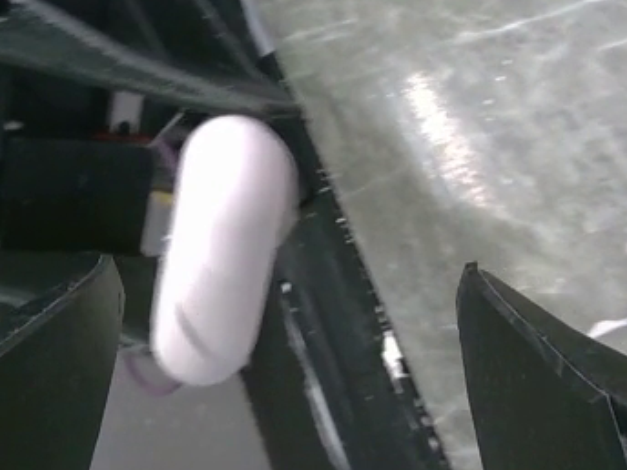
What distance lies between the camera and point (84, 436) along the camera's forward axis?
0.424 ft

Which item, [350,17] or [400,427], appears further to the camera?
[350,17]

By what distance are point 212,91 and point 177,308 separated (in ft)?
0.171

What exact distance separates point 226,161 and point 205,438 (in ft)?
1.301

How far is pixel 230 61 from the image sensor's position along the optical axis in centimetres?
19.5

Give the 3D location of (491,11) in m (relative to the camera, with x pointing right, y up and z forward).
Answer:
(0.111, 0.139, 0.440)

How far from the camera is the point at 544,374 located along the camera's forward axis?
0.094 metres

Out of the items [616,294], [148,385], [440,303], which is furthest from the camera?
[148,385]

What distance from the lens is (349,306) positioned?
1.548 feet

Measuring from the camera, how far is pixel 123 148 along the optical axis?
0.238 m

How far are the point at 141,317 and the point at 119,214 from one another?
0.052 meters

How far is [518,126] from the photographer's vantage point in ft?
1.395

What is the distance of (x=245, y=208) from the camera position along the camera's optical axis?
0.531 ft

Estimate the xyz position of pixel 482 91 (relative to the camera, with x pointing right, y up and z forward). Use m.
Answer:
(0.104, 0.088, 0.439)

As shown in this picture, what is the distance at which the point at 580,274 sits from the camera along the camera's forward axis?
40.0cm

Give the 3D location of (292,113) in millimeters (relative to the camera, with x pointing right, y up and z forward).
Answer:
(-5, 29, 171)

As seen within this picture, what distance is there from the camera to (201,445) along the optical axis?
52.1 cm

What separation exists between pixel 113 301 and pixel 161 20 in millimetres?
101

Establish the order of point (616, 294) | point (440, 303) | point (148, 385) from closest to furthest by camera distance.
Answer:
point (616, 294) < point (440, 303) < point (148, 385)

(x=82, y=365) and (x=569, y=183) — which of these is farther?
(x=569, y=183)

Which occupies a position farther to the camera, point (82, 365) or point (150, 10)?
point (150, 10)

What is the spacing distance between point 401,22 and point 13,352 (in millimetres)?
416

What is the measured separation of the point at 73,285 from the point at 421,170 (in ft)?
1.137
